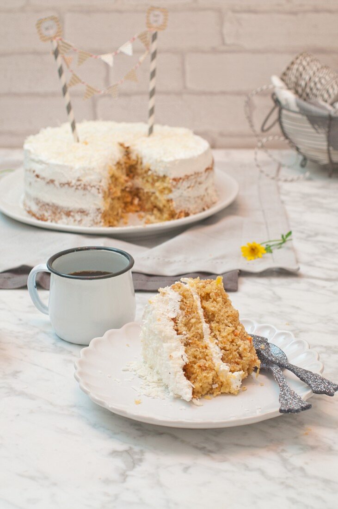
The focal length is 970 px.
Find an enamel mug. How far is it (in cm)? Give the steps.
Pixel: (86, 291)
Opposite edges: (39, 309), (131, 276)
Apparent span = sqrt((131 - 39)**2 + (309 - 276)**2) = 98 px
Physical span ~ 8.5 cm
Distance from the camera = focal length * physical span / apparent span = 970 * 8.5 / 98 = 84.1 cm
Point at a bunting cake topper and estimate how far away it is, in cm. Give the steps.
Pixel: (82, 56)
Opposite edges: (56, 63), (156, 57)
Apparent span = sqrt((156 - 56)**2 + (63 - 57)**2) = 100 px
Physical span ~ 12.3 cm
Distance from the camera = focal length * physical span / apparent span = 970 * 12.3 / 100 = 119.3 cm
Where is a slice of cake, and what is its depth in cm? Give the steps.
Pixel: (196, 340)
Opposite edges: (166, 287), (230, 393)
Apparent span = sqrt((230 - 166)**2 + (393 - 287)**2) = 124 px
Physical span ~ 9.8 cm
Distance from the camera = focal length * physical span / apparent span = 970 * 9.8 / 124 = 76.7 cm
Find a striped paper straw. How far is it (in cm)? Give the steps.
Pixel: (152, 85)
Opposite edges: (149, 135), (154, 31)
Apparent span = sqrt((154 - 149)**2 + (135 - 31)**2) = 104 px
Physical span ~ 13.4 cm
Distance from the camera = focal length * physical span / apparent span = 970 * 13.4 / 104 = 125.0 cm
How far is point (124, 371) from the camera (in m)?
0.773
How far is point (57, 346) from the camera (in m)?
0.850
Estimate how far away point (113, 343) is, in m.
0.807
